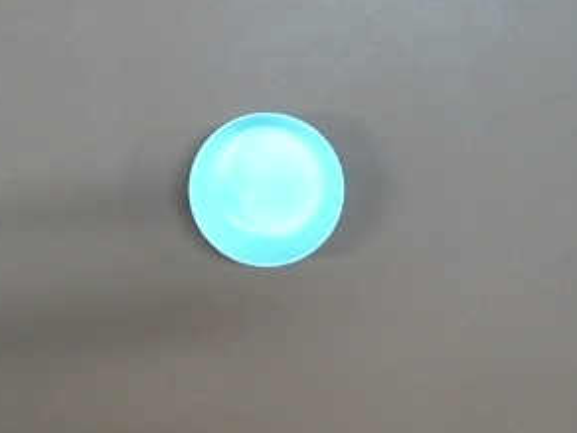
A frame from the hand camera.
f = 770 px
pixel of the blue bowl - <267, 188>
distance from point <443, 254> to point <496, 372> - 5 inches
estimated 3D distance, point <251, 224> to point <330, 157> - 3 inches
